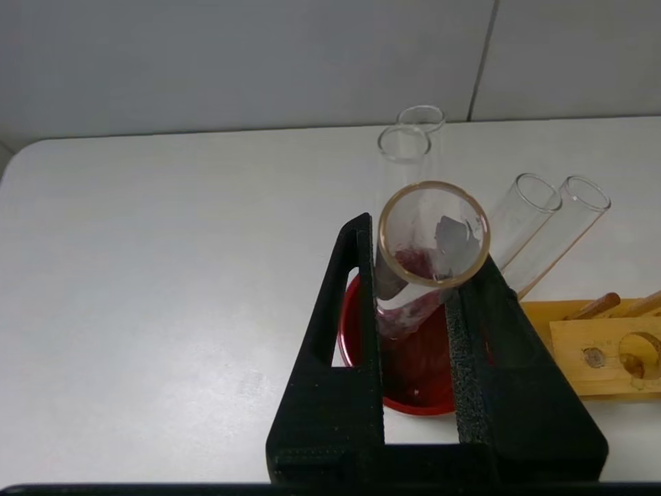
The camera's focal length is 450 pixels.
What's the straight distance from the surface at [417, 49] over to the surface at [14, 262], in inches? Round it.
That's roughly 14 in.

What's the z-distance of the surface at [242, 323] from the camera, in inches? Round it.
The camera is 13 in from the surface at [242, 323].

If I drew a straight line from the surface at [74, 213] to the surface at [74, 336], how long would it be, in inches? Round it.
Looks like 4 in.

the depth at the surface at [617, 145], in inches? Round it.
Roughly 13 in from the viewpoint.

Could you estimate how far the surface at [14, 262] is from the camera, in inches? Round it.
14 in.

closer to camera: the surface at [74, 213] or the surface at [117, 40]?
The surface at [117, 40] is closer to the camera.

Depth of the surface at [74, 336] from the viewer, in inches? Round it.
The surface at [74, 336] sits about 13 in away.

